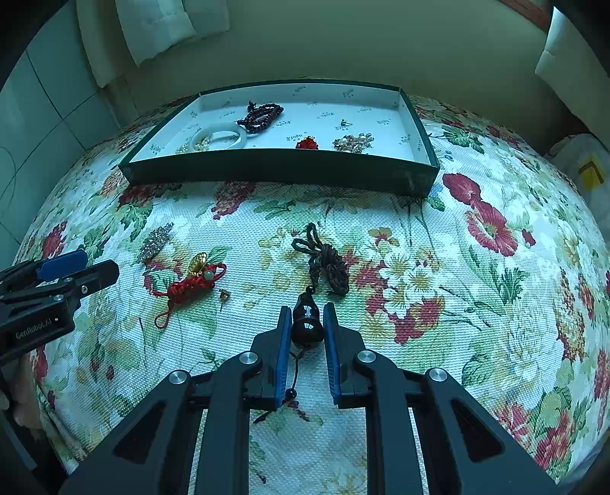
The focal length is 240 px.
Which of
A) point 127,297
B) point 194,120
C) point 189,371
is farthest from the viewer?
point 194,120

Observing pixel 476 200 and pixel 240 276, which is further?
pixel 476 200

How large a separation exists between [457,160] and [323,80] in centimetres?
21.8

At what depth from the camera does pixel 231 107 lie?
31.0cm

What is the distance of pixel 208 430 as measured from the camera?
1.70 inches

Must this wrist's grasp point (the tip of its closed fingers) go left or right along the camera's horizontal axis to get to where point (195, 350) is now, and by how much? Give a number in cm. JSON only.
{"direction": "left", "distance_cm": 7.0}

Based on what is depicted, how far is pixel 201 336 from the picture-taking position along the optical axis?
128mm

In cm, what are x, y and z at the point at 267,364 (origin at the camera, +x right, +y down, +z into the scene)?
(-1.4, 3.9, 7.5)

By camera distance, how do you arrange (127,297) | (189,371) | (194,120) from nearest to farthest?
1. (189,371)
2. (127,297)
3. (194,120)

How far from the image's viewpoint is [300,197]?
0.609 feet

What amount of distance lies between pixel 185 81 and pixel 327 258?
0.685 metres

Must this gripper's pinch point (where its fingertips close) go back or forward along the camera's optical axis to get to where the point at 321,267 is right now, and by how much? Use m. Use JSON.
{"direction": "forward", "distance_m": 0.019}

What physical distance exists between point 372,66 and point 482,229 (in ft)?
1.587

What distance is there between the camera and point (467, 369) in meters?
0.105

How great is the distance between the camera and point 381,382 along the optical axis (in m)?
0.062

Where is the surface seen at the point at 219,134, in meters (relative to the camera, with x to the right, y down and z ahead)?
(-0.112, -0.153, 0.255)

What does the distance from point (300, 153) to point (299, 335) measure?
0.127 m

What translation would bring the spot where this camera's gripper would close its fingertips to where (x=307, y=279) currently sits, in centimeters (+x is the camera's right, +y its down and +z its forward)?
(-0.1, -2.1, 1.7)

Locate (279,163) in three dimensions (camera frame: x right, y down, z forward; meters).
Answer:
(-0.023, -0.073, 0.175)

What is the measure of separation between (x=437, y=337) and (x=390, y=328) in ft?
0.104

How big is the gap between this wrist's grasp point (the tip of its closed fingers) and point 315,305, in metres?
0.011

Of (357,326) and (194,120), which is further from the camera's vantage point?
(194,120)

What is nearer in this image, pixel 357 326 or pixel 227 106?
pixel 357 326

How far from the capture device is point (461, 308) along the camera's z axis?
0.127 m

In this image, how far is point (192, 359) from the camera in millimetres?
120

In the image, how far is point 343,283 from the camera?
0.441 feet

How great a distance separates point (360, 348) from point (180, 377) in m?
0.066
